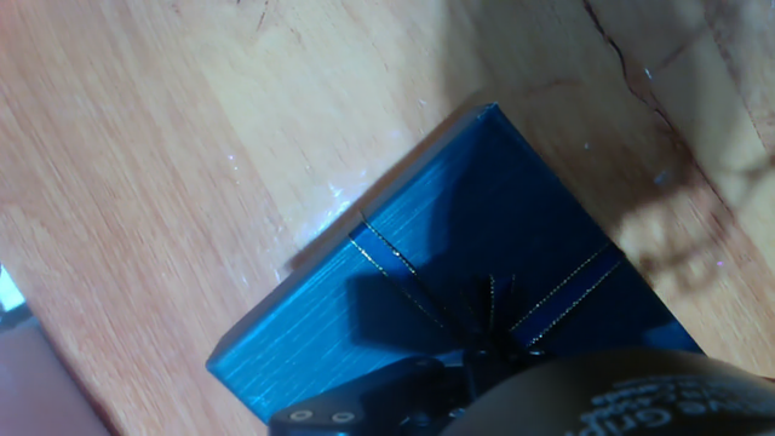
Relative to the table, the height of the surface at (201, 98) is 0 mm.
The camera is 330 mm above the table.
